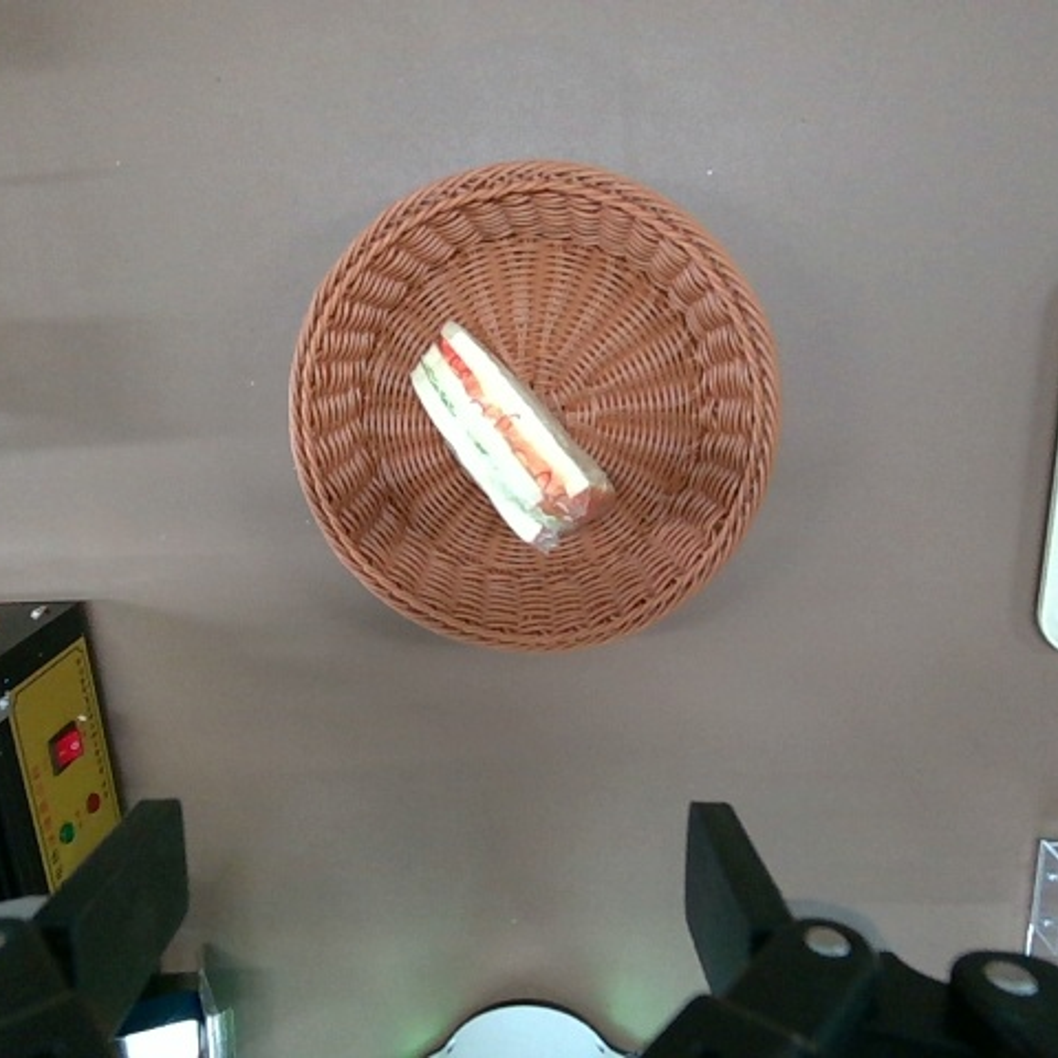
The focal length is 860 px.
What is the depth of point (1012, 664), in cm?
60.0
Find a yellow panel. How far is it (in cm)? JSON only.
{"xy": [45, 706], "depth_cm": 56.2}
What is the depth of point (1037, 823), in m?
0.635
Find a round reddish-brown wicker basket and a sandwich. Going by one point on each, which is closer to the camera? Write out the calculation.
Round reddish-brown wicker basket: pixel (675, 289), depth ≈ 51.5 cm
Sandwich: pixel (505, 437), depth ≈ 46.7 cm
Comparison: 46.7 < 51.5
Closer: sandwich
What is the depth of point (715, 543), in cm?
52.4
